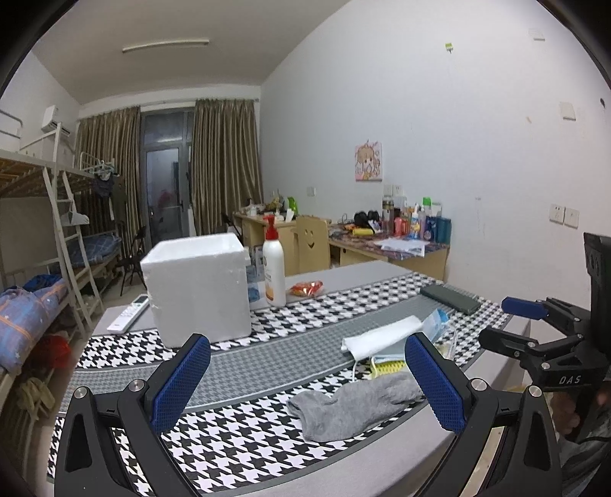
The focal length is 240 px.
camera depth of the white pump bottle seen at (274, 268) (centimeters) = 49.0
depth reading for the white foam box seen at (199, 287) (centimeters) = 34.3
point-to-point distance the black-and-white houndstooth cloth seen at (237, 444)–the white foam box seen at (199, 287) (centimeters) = 23.8
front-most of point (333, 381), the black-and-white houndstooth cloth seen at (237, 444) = black-and-white houndstooth cloth seen at (237, 444)
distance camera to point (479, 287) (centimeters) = 105.8
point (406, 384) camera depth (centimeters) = 24.6
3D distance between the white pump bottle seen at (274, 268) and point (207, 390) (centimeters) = 28.5
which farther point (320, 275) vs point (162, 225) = point (162, 225)
